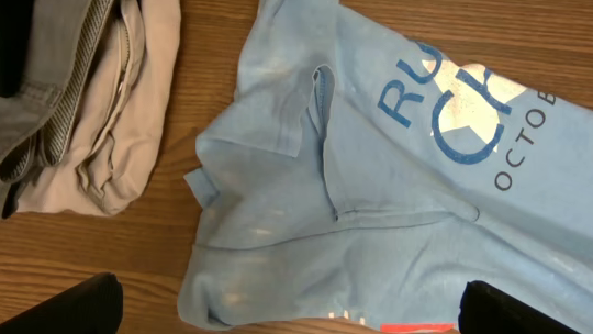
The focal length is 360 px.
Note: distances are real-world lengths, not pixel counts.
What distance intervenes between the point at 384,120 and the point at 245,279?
16.6cm

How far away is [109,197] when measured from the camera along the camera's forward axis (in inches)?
10.45

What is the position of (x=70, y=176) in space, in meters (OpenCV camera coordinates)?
(-0.152, 0.006, 0.237)

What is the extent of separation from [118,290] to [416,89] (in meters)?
0.250

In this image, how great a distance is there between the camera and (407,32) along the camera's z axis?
0.283m

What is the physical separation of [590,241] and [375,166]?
0.181m

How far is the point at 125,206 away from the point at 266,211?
0.356 ft

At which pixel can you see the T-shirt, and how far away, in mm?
[402,189], 281 mm

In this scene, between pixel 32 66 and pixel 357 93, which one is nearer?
pixel 32 66

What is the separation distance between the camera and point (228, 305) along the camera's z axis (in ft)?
0.913

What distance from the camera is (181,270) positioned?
0.935 ft

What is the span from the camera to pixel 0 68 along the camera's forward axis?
0.180 meters

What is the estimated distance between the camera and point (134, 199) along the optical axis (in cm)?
27.6

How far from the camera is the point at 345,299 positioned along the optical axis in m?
0.283

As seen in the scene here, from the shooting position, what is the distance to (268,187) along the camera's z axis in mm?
281

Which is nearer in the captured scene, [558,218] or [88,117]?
[88,117]

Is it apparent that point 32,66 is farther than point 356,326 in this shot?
No

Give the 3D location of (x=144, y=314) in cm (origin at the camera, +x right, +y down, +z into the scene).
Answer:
(-12.3, 11.9, 28.5)
